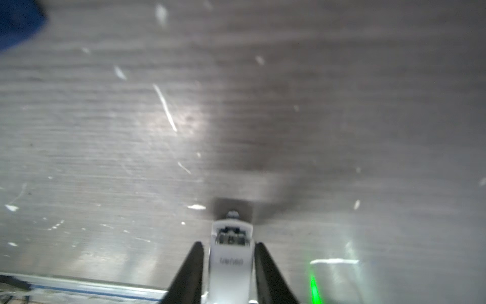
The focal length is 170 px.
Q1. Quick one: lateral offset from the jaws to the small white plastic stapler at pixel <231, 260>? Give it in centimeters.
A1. The left/right gap between the gripper fingers and the small white plastic stapler at pixel <231, 260> measures 0.2 cm to the left.

